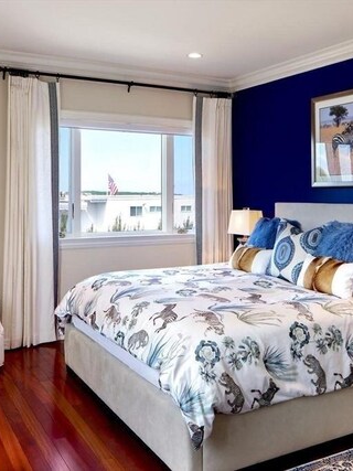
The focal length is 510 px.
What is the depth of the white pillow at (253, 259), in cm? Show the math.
Edge pixels: (231, 256), (270, 263)
Actual size: about 31.7 cm
Size in the image = sqrt((270 - 231)^2 + (263 - 256)^2) = 40 px
Depth = focal length * actual size / size in the image = 510 * 31.7 / 40 = 404.2 cm
